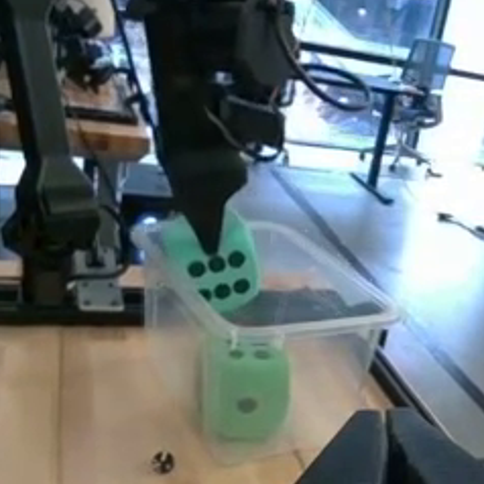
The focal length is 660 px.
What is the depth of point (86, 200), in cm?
71.2
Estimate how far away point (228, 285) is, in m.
0.63
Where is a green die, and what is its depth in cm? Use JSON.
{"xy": [245, 369], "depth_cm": 55.0}
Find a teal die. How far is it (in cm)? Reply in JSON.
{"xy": [222, 273], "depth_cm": 62.4}
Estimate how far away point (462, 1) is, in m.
4.92
